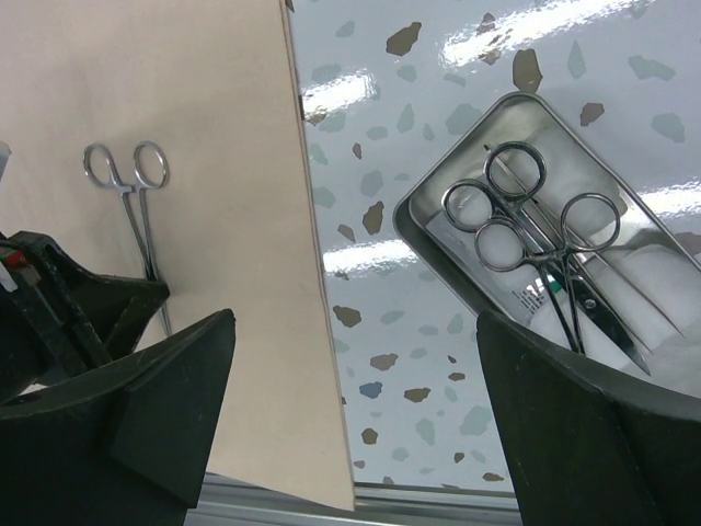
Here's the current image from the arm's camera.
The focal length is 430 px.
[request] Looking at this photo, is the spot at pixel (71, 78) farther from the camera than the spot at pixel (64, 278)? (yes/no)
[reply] yes
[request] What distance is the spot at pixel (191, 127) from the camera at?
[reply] 10 inches
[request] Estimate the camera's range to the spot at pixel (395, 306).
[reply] 10 inches
